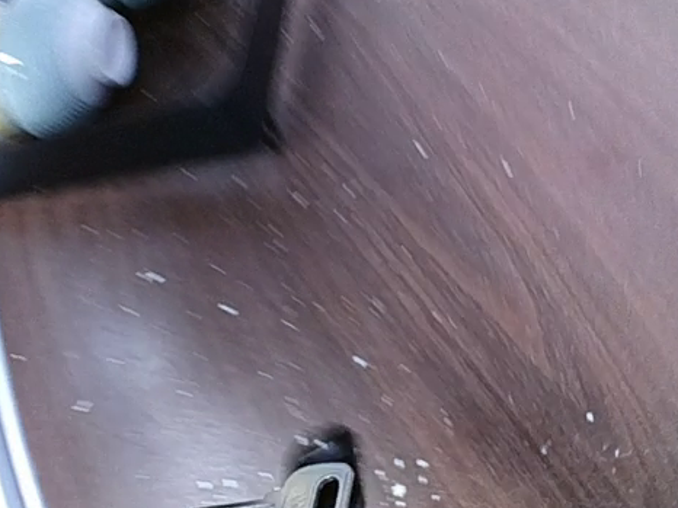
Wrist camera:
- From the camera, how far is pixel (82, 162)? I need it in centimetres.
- 27.0 centimetres
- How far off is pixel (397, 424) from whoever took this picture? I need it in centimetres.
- 20.8 centimetres
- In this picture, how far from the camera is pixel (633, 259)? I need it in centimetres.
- 21.5 centimetres
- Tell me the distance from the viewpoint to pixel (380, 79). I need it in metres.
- 0.284 metres
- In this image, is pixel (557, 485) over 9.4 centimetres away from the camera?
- yes
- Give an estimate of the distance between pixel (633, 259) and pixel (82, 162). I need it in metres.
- 0.312 metres
